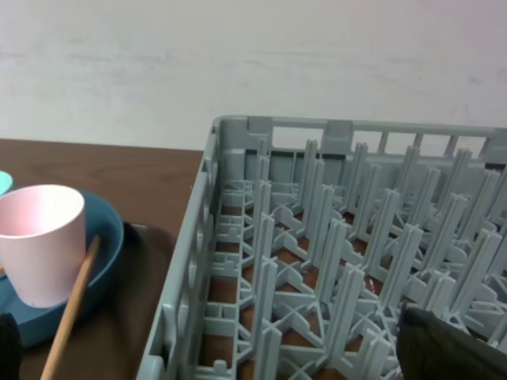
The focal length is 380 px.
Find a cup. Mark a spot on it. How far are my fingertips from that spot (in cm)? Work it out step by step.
Where the fingertips would meet: at (199, 345), depth ≈ 9.5 cm
Cup: at (34, 218), depth ≈ 32.8 cm
Forward = object depth − fingertip depth = 32.8 − 9.5 = 23.3 cm
Right of the fingertips ≈ -14.2 cm
Down from the fingertips ≈ -2.3 cm
Straight-line distance = √(forward² + right² + down²) = √(23.3² + (-14.2)² + (-2.3)²) = 27.4 cm
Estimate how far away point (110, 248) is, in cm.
33.8
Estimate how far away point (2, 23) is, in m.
0.570
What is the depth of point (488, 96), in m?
0.529
